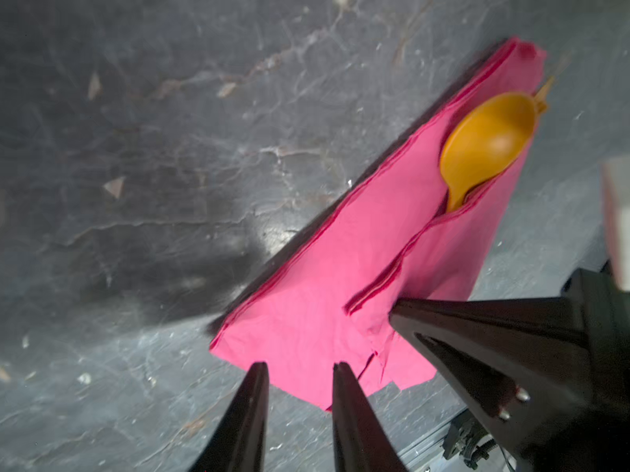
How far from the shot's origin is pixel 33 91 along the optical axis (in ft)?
0.187

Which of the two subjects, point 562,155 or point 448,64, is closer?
point 448,64

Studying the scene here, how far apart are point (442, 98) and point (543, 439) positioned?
147 mm

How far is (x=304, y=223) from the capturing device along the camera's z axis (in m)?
0.111

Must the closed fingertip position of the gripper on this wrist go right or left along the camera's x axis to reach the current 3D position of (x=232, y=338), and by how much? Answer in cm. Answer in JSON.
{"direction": "left", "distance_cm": 2.9}

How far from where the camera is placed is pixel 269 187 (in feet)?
0.317

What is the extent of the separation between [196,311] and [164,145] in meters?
0.059

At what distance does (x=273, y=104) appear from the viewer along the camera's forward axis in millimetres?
86

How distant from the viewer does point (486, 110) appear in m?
0.118

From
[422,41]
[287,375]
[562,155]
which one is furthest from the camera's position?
[562,155]

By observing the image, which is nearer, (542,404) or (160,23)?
(160,23)

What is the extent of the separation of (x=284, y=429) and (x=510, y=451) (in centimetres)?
11.9

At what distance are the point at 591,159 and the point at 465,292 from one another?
0.170 metres

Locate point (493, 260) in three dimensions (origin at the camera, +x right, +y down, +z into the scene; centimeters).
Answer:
(13.7, 1.7, 21.3)

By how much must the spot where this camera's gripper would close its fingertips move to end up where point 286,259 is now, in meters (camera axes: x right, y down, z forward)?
(-0.006, -0.039, 0.018)

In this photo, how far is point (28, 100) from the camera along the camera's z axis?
0.057 metres

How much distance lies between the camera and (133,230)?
0.261 ft

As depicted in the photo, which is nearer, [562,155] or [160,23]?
[160,23]

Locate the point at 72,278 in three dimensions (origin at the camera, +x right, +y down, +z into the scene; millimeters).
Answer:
(-74, 12, 76)

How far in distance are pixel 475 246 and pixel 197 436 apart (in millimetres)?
177

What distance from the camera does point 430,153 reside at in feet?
0.417

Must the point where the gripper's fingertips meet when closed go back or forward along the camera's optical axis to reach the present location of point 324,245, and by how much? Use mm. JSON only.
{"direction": "forward", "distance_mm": 21}

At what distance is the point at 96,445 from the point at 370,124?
16.4 cm

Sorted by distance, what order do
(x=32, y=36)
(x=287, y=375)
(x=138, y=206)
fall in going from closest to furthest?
(x=32, y=36)
(x=138, y=206)
(x=287, y=375)

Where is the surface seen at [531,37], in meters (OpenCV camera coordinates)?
(0.107, -0.093, 0.135)

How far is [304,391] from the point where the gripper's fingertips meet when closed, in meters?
0.065

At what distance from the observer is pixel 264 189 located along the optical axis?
0.314 feet
